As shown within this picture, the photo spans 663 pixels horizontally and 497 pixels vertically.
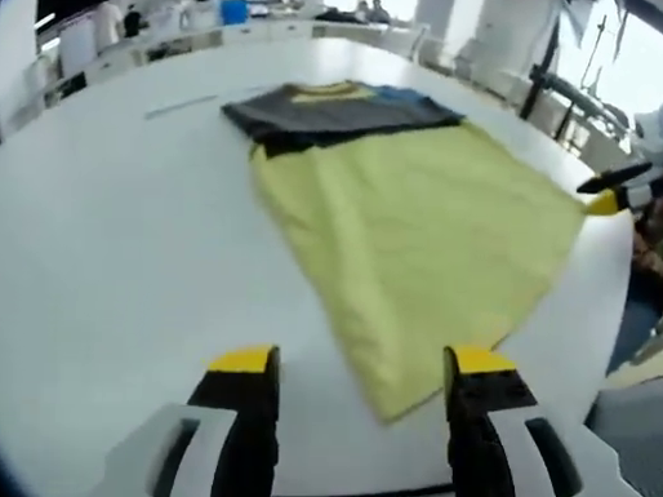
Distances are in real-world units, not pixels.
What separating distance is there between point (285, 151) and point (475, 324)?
0.211 metres

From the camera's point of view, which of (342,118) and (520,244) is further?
(342,118)

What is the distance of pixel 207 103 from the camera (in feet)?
1.083

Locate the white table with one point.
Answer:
(92, 253)

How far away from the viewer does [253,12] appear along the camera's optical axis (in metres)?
4.082

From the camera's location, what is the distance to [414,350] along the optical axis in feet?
0.438

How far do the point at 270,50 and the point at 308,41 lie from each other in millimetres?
238

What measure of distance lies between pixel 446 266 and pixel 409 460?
124 millimetres

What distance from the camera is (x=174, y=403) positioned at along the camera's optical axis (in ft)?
0.340

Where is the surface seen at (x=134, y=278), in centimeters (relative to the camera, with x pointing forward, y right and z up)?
(14.6, -13.1, -2.1)

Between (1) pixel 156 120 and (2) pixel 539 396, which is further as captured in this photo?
(1) pixel 156 120

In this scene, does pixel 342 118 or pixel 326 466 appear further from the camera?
pixel 342 118

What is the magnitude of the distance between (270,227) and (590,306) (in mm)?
271

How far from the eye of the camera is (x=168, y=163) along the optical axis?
0.229m

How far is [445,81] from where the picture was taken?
56.4 cm

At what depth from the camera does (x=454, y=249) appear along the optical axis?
18.3 cm

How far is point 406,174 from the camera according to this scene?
23.8 centimetres

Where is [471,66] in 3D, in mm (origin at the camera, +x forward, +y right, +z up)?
(2382, 1596, 2135)
